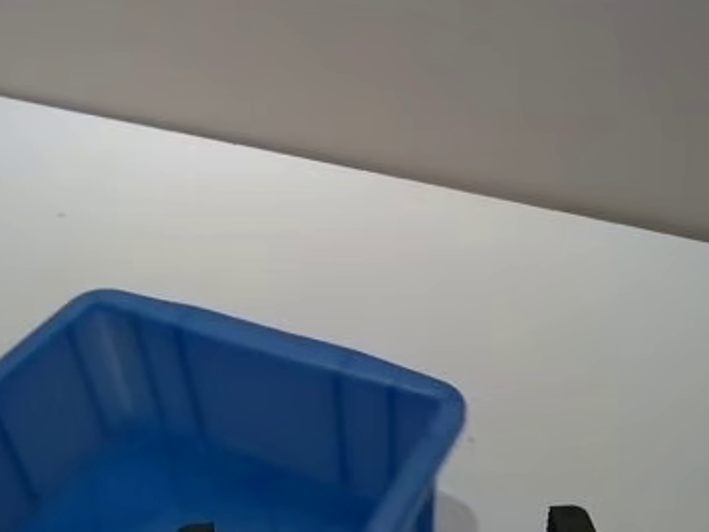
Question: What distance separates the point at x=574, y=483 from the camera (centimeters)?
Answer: Approx. 33.4 cm.

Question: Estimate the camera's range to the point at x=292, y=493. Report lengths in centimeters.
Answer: Approx. 33.1 cm.

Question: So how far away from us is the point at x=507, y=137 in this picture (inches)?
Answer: Approx. 20.6 in.

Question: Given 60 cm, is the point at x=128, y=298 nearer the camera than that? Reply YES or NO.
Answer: YES.

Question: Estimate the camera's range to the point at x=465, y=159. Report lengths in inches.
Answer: Approx. 21.5 in.

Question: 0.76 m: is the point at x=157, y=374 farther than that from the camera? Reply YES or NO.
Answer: NO.

